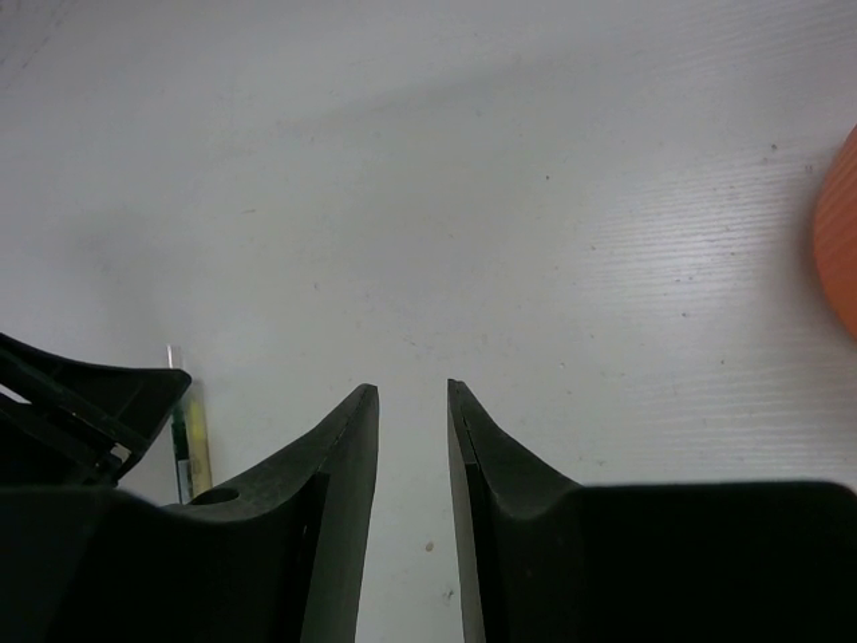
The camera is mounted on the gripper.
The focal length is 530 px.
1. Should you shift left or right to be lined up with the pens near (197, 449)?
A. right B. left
B
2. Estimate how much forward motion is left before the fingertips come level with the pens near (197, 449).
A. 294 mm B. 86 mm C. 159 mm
B
